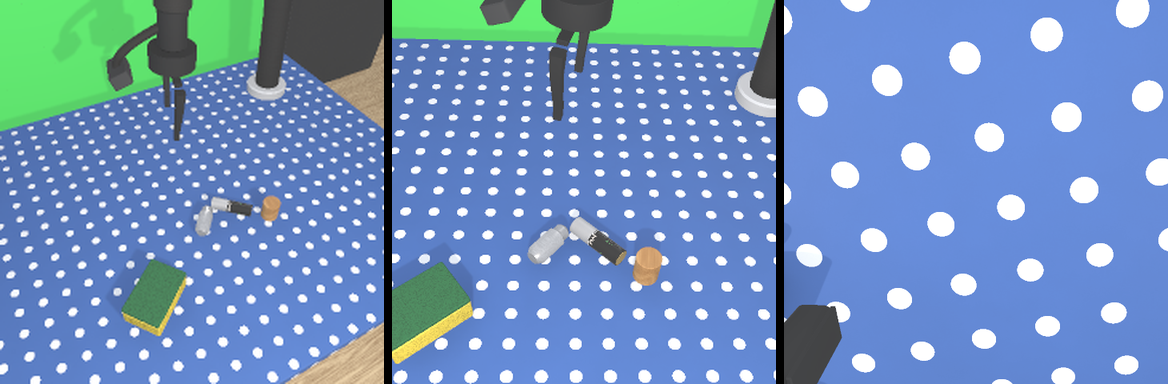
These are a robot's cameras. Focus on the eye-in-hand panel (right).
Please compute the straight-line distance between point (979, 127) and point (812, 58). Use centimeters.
7.3 cm.
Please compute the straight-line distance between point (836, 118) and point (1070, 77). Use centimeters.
10.1 cm.
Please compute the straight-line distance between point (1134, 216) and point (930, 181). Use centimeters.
9.3 cm.
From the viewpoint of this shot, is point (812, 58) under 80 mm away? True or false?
False.
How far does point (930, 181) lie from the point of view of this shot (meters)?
0.205 m.
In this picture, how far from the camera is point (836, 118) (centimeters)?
20.0 cm.
